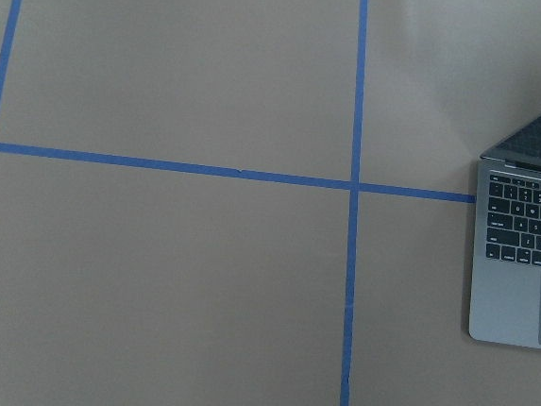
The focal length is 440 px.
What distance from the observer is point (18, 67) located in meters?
0.493

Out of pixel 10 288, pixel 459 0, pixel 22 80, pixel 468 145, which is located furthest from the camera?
pixel 459 0

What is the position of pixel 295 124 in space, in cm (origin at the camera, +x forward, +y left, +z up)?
(51.5, -2.9, 9.2)

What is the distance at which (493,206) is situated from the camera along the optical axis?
0.513m

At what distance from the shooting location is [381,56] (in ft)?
1.779

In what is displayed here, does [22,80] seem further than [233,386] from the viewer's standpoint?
Yes

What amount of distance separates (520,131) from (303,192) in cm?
23.5

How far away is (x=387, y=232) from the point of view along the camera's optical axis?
1.648 ft

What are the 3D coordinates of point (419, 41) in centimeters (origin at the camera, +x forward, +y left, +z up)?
(55.1, -18.8, 20.4)

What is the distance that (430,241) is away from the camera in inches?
19.91

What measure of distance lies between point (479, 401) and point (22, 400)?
0.481 meters

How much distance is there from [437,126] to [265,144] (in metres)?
0.213

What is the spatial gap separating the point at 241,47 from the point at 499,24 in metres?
0.340

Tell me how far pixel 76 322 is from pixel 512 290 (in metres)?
0.480

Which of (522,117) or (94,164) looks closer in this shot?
(94,164)

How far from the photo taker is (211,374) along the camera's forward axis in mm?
455

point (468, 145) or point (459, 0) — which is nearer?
point (468, 145)

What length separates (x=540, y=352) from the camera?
0.495 metres

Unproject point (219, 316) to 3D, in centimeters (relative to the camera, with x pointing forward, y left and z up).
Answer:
(46.7, 5.4, -12.1)

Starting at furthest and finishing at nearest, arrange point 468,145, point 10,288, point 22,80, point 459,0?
point 459,0, point 468,145, point 22,80, point 10,288

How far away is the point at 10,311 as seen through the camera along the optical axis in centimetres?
44.7

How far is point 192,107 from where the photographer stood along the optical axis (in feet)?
1.659

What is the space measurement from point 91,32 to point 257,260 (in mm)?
322
